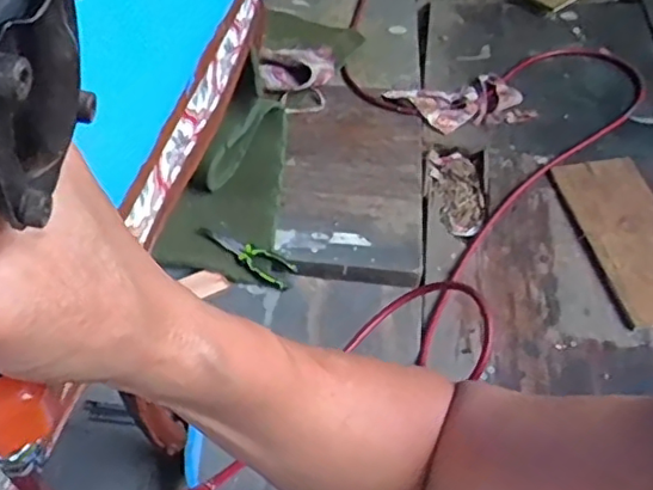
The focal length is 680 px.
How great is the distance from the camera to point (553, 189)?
4.635 feet

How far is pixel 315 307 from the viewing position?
1222 millimetres

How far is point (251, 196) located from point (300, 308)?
253mm

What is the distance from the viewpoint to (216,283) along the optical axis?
1.203 meters

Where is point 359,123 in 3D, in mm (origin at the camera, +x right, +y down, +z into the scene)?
(75, -275, 1541)

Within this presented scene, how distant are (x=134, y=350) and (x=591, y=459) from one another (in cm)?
18.5

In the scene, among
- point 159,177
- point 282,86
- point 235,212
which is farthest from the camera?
point 282,86

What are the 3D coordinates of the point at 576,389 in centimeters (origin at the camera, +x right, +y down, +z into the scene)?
(41.0, 23.7, 114.7)

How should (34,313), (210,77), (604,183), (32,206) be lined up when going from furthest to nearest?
(604,183)
(210,77)
(34,313)
(32,206)

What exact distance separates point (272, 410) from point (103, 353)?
9.2 centimetres

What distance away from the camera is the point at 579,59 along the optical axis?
67.60 inches

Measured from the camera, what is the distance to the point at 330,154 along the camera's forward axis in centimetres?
146.4

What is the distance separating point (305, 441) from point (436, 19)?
5.760ft

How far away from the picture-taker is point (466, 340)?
1.195 meters

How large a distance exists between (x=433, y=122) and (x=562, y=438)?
4.329 ft

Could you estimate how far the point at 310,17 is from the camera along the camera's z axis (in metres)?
1.852

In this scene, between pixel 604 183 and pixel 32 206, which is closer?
pixel 32 206

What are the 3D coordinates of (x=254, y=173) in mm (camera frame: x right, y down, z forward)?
(-145, -143, 1354)

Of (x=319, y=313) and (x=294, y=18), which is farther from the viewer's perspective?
(x=294, y=18)

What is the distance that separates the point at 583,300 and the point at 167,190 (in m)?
0.796

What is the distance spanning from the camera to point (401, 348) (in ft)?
3.859

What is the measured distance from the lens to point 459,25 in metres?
1.840
